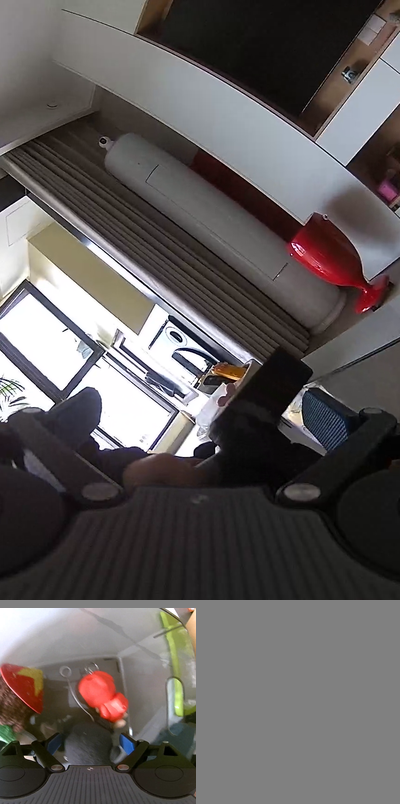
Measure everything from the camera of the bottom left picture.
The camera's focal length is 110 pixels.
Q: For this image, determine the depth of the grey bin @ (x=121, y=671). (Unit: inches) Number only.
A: 11
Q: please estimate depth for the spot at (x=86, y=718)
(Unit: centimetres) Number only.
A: 25
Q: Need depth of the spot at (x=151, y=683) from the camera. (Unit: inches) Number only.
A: 13
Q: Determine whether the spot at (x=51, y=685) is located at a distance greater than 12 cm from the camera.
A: Yes.
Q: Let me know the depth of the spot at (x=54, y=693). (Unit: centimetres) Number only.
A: 22
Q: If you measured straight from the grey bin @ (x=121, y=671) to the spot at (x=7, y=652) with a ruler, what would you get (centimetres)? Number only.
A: 28
